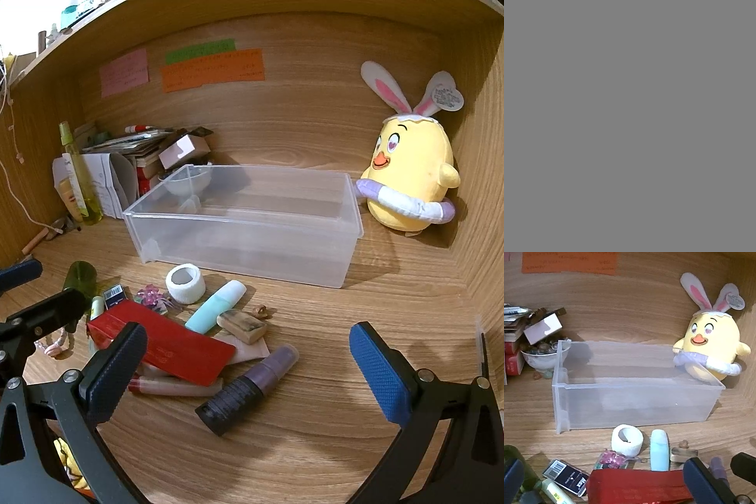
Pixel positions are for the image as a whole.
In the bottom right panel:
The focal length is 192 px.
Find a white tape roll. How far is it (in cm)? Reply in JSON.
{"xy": [627, 440], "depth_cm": 24.0}
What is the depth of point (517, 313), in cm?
28.4
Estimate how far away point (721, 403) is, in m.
0.359
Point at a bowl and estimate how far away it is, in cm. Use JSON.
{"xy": [545, 356], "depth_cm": 34.1}
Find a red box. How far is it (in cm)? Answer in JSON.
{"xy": [635, 491], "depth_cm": 15.6}
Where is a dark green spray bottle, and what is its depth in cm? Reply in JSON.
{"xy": [530, 479], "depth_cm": 16.0}
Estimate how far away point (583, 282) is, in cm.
36.1
